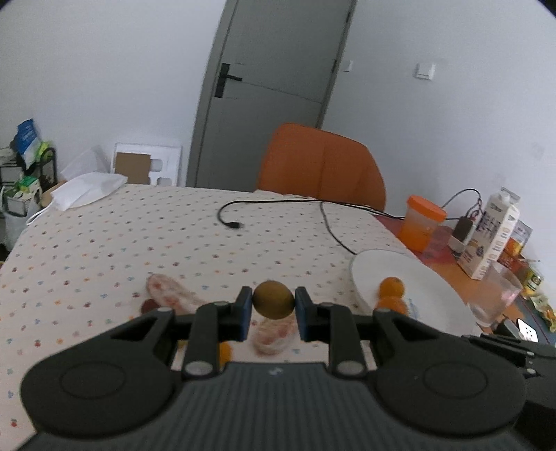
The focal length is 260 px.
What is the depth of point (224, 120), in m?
1.532
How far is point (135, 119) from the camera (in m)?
1.336
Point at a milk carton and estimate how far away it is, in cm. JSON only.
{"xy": [493, 236], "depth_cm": 42.7}
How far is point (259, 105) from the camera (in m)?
1.551
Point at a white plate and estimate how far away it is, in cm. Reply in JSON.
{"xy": [368, 269], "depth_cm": 35.3}
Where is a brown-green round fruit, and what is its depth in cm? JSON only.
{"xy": [273, 304], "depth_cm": 13.4}
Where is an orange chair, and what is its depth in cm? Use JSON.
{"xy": [321, 165], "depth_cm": 83.0}
